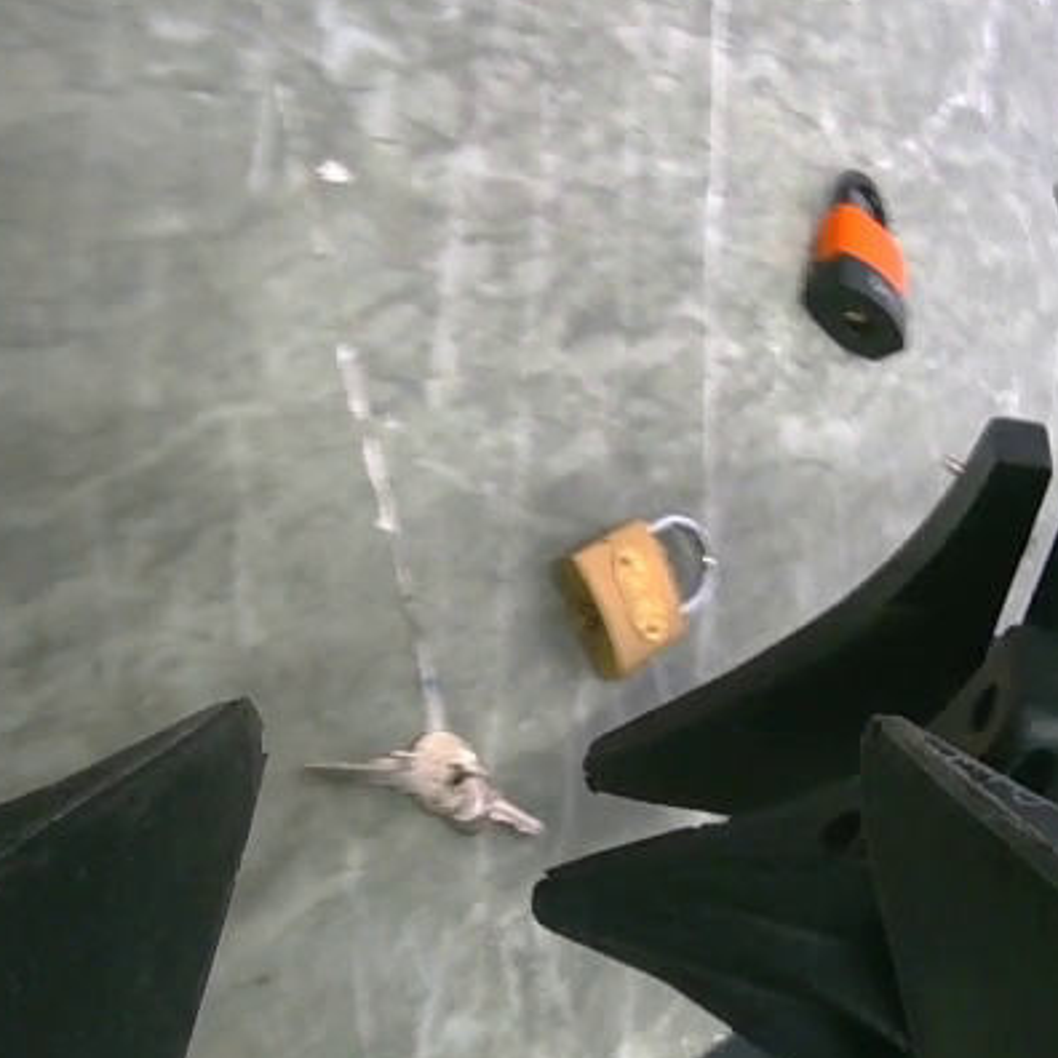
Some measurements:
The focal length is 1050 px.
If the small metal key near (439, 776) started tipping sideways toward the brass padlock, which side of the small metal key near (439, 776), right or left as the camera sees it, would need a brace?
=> right
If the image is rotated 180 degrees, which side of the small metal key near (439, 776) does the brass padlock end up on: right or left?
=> left
